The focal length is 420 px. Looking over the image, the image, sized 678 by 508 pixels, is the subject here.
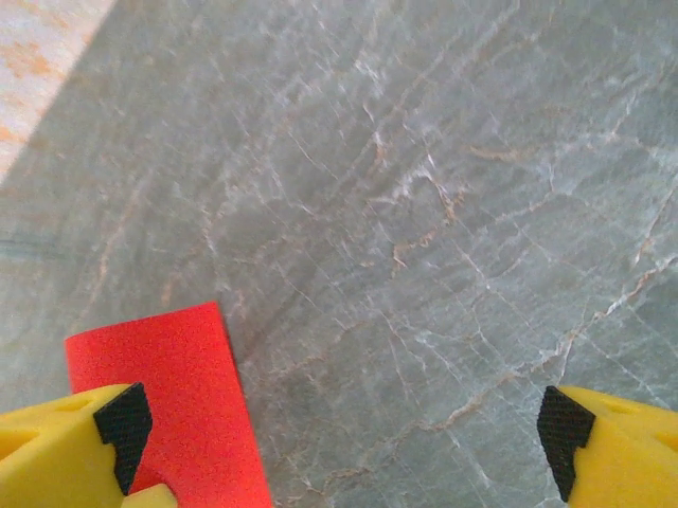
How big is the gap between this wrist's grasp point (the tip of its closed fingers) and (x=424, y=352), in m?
0.086

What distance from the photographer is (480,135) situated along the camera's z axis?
16.9 centimetres

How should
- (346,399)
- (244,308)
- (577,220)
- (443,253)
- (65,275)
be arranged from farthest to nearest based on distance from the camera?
(65,275), (244,308), (346,399), (443,253), (577,220)

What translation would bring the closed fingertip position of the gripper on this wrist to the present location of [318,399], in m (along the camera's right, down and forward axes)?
(-0.013, 0.038, 0.110)

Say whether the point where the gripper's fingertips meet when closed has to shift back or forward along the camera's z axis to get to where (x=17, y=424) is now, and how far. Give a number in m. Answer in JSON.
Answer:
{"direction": "back", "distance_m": 0.021}

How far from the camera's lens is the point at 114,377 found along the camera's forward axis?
238mm

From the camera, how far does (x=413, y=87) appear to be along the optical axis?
192 millimetres

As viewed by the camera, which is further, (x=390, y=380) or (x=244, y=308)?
(x=244, y=308)

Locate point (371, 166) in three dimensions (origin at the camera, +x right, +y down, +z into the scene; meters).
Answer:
(0.014, -0.041, 0.201)

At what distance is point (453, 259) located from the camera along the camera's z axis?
0.170m

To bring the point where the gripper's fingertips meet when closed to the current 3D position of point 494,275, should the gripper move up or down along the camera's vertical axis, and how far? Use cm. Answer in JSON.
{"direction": "up", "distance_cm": 2.6}

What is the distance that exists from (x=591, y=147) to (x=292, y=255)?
0.146m

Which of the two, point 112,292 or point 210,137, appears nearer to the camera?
point 210,137

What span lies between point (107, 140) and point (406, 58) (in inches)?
12.96

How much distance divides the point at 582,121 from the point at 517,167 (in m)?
0.026

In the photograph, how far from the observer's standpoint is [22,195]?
0.547 m

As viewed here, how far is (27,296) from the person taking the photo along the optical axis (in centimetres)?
48.7

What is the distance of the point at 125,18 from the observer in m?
0.408

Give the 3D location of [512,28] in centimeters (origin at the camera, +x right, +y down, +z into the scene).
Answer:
(6.9, -9.0, 16.7)

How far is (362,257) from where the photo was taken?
0.198 meters

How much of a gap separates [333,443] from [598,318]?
0.417 feet

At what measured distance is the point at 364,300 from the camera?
19.4 cm

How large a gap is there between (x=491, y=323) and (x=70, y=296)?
1.348 feet

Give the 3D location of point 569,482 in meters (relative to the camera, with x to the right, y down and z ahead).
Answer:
(0.046, 0.047, 0.084)

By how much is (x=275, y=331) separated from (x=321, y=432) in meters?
0.058

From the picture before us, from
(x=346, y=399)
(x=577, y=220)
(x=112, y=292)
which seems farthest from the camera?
(x=112, y=292)

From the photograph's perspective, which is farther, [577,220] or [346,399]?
[346,399]
